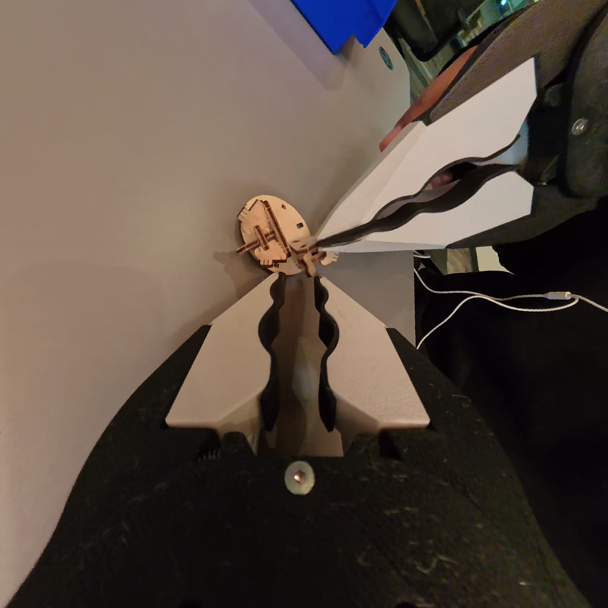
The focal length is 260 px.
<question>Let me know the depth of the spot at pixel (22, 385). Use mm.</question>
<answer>83 millimetres</answer>
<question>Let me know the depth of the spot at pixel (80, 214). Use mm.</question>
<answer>104 millimetres</answer>
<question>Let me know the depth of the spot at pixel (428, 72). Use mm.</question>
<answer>3277 millimetres</answer>
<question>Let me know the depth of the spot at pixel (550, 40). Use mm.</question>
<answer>90 millimetres</answer>
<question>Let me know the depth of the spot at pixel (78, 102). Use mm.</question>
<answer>113 millimetres</answer>
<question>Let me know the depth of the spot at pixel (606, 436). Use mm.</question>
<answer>172 millimetres</answer>
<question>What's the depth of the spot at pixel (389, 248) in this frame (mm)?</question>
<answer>132 millimetres</answer>
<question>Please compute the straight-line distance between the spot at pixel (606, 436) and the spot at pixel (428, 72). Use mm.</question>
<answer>4580 millimetres</answer>
